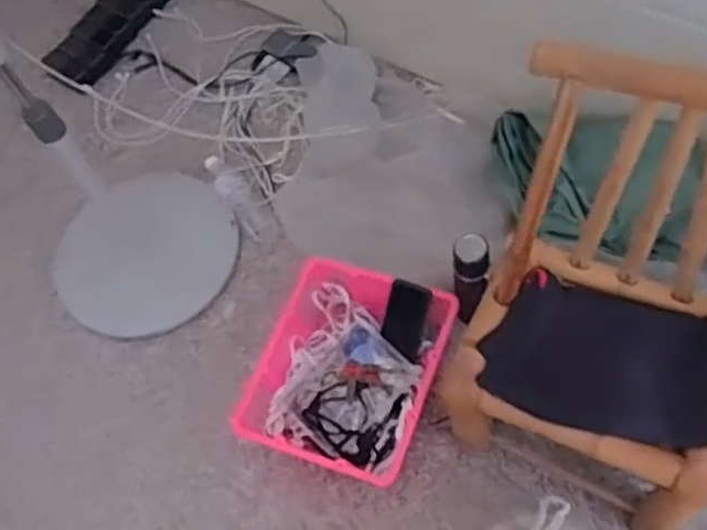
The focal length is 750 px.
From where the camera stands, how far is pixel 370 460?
1324 millimetres

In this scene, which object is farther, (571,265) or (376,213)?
(376,213)

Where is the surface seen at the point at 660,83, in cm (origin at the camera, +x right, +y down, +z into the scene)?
(35.1, -20.8, 84.9)

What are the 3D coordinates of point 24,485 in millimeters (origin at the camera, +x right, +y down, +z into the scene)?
(-618, 417, 1437)

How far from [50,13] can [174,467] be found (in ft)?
4.21

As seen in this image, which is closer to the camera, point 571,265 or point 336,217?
point 571,265

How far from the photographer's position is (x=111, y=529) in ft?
4.46

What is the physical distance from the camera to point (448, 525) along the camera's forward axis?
4.278 feet

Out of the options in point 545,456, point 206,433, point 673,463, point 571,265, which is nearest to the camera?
point 673,463

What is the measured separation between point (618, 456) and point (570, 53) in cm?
55.7

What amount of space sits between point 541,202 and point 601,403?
320mm

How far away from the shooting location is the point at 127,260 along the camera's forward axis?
5.134 feet

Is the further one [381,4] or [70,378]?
[381,4]

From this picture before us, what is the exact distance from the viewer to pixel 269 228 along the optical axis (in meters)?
1.61

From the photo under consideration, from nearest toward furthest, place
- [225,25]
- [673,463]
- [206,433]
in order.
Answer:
[673,463], [206,433], [225,25]

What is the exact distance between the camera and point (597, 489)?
127.0 centimetres

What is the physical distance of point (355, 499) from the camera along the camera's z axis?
52.28 inches

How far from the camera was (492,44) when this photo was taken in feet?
5.41

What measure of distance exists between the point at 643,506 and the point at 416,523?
39.1 centimetres

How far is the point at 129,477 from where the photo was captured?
140.1 cm

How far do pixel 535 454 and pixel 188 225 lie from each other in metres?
0.84

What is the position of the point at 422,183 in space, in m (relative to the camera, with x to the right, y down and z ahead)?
(0.141, -0.164, 1.515)

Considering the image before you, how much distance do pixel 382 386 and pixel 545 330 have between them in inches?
14.15
